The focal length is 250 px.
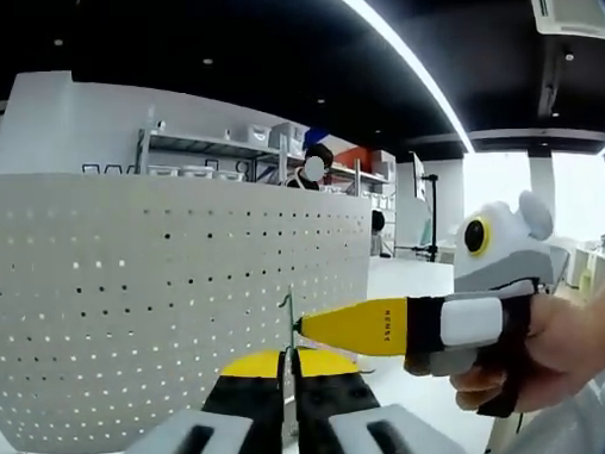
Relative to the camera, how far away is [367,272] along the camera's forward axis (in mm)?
518

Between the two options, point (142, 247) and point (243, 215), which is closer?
point (142, 247)

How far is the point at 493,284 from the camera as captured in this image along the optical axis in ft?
0.417

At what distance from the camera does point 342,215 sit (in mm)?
444

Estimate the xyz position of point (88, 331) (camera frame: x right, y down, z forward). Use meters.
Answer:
(-0.218, 0.108, 0.172)

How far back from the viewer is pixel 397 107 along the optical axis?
355.9 centimetres

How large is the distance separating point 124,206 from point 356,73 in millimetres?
3244

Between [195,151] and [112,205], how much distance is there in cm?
268.3

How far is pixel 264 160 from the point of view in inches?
122.70

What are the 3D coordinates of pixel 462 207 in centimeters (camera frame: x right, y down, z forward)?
(361.4, -43.8, 483.6)

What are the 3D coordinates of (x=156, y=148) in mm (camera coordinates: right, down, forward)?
(-1499, -829, 2211)

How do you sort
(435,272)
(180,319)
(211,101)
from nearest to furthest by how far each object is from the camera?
1. (180,319)
2. (435,272)
3. (211,101)

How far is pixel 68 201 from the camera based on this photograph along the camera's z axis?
0.526 feet

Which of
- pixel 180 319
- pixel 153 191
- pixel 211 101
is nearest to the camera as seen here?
pixel 153 191

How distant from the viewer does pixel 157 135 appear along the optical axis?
1.849 metres

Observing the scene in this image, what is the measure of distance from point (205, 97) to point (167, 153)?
0.888 m

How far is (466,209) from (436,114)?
2373 mm

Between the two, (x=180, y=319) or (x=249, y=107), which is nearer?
(x=180, y=319)

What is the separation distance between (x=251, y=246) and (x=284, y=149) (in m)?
2.489

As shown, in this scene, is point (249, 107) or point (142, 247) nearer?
point (142, 247)

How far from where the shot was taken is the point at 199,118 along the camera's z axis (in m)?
2.626

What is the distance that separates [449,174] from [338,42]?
431.4 centimetres

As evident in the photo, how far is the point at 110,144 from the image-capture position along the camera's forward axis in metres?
1.934
